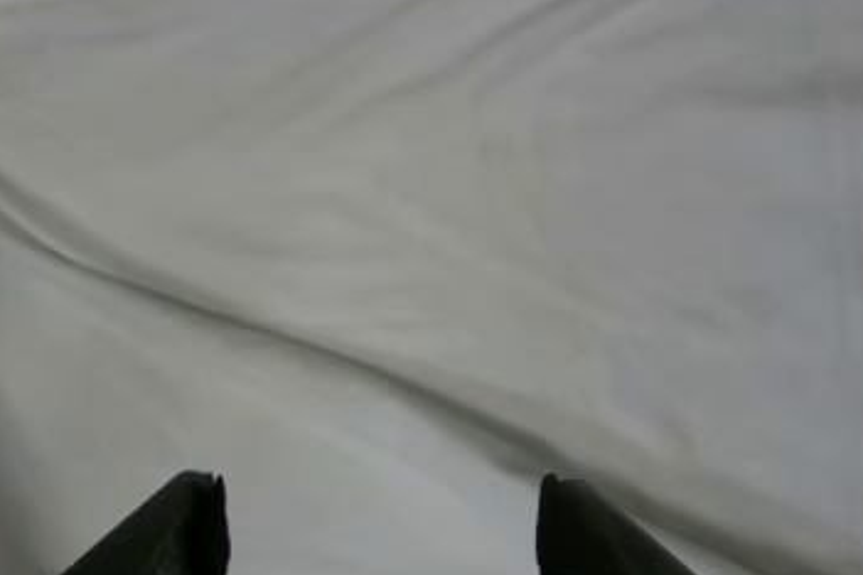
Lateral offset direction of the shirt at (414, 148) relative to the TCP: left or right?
right
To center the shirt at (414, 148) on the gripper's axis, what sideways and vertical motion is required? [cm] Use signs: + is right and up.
1.2, -3.5
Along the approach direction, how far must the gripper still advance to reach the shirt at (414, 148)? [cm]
22.8
